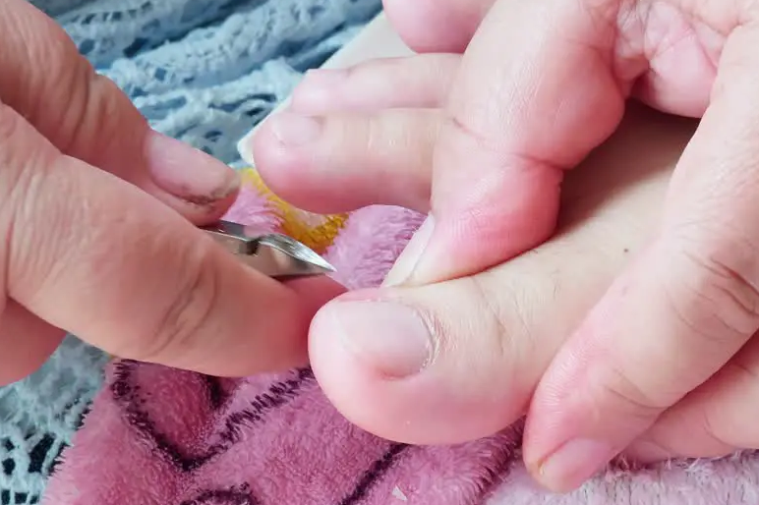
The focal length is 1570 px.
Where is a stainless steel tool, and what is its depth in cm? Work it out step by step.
Pixel: (269, 252)
Opposite edges: (204, 228), (331, 272)
Size in the image = √((331 − 204)² + (272 − 228)²) = 134 px
Actual size ≈ 1.9 cm
Distance from the camera = focal length × actual size ÷ size in the image = 1570 × 1.9 ÷ 134 = 22.3 cm
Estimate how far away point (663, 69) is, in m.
0.22
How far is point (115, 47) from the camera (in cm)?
29.3
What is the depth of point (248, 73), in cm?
29.7
